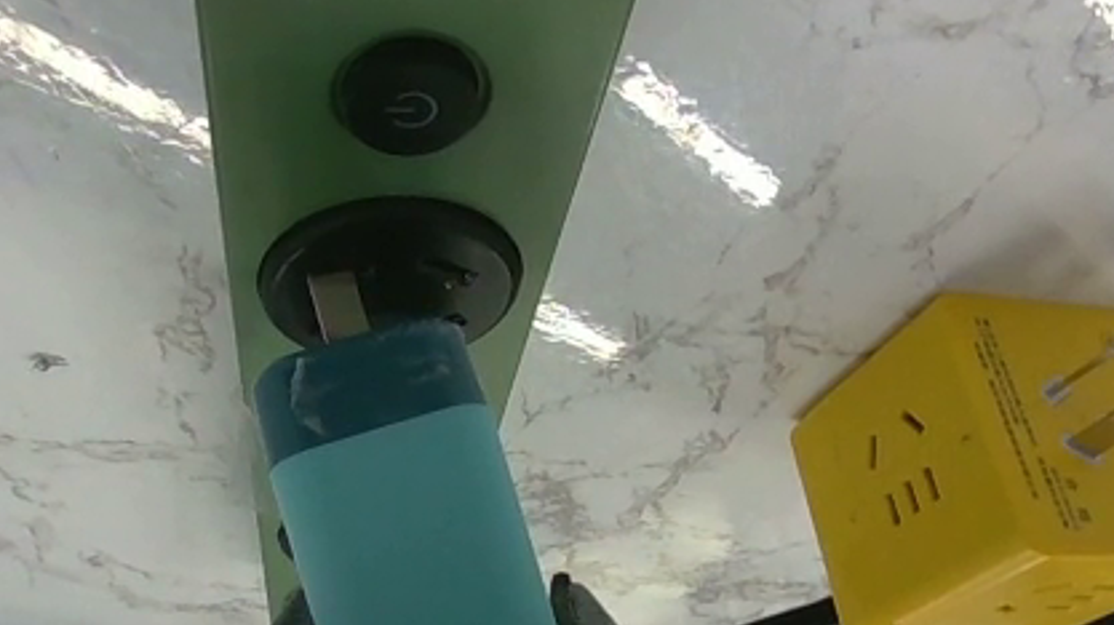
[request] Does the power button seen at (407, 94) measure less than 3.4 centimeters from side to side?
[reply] Yep.
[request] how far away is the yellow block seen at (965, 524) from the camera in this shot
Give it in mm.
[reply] 206 millimeters.
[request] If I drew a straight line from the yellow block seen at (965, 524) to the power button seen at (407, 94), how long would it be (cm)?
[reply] 15 centimeters.
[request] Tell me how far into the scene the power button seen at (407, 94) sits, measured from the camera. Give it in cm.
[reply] 11 centimeters.
